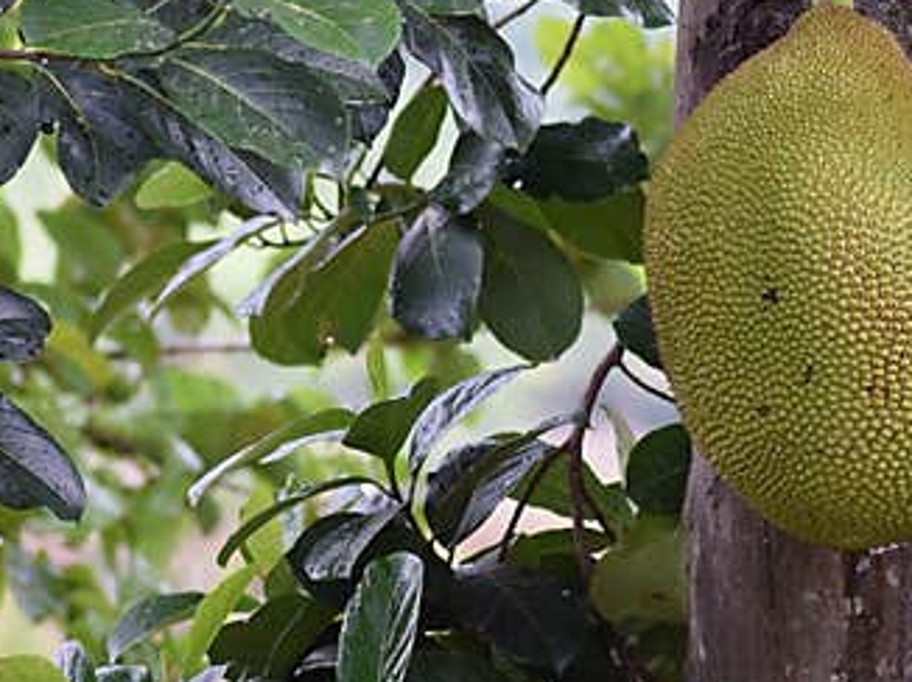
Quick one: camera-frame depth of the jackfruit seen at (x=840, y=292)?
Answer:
2.44 meters
